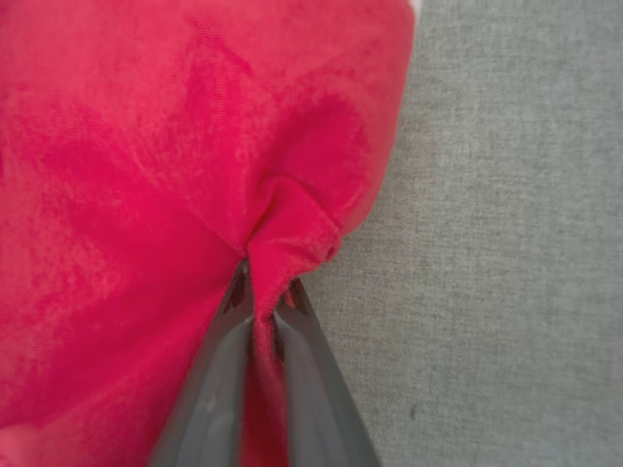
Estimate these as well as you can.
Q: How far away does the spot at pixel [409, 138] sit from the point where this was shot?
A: Estimated at 9.8 centimeters.
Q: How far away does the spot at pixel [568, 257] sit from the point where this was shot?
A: Estimated at 9.3 centimeters.
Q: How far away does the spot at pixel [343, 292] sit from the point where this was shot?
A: Estimated at 9.8 centimeters.
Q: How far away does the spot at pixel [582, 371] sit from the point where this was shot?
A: Estimated at 9.3 centimeters.
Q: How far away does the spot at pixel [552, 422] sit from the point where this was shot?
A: Estimated at 9.3 centimeters.
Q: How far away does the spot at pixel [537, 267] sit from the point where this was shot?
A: Estimated at 9.4 centimeters.
